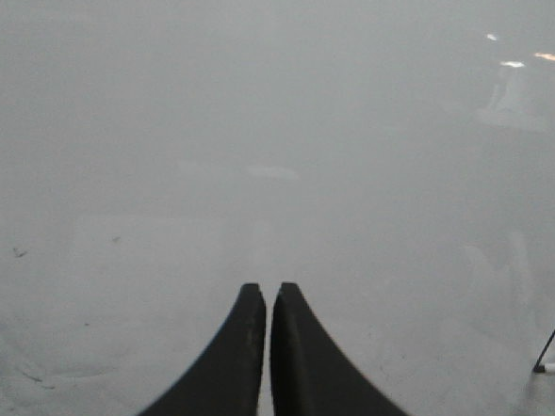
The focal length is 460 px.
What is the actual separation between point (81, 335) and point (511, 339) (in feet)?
0.81

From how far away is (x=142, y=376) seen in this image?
202 millimetres

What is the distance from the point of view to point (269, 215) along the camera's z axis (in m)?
0.20

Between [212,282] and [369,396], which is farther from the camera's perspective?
[212,282]

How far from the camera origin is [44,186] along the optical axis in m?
0.16

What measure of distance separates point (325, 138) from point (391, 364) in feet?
0.44

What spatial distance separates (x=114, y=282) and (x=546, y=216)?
23.9 cm

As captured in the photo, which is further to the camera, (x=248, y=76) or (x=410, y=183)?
(x=410, y=183)

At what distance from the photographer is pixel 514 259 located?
27.4 centimetres

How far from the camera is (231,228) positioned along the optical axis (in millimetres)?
197

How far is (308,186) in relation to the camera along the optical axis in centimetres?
20.5

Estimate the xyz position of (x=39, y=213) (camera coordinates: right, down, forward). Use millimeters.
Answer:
(-84, 2, 165)

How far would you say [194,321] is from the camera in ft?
0.67

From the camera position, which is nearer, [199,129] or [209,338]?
[199,129]

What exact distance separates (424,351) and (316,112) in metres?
0.15

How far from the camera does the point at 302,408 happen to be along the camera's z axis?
6.8 centimetres

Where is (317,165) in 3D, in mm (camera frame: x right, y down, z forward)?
(17, -19, 204)

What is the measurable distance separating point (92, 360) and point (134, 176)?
3.04 inches

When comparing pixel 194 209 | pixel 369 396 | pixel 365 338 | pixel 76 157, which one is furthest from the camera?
pixel 365 338

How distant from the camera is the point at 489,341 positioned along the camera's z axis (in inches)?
11.27

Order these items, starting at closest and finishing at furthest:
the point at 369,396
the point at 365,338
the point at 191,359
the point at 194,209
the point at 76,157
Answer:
the point at 369,396 → the point at 76,157 → the point at 194,209 → the point at 191,359 → the point at 365,338

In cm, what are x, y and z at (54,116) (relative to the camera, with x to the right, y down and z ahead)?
(-7.6, -3.1, 15.8)

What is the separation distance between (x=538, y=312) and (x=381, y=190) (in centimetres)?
15.5
